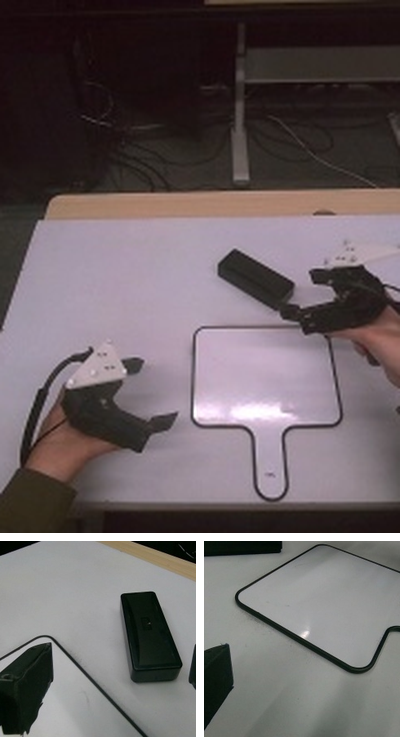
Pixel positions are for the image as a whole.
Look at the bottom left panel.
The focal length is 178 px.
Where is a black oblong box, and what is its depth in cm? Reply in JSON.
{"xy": [150, 635], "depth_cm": 19.8}
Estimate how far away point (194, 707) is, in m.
0.171
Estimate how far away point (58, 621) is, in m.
0.262
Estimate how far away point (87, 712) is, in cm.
17.0
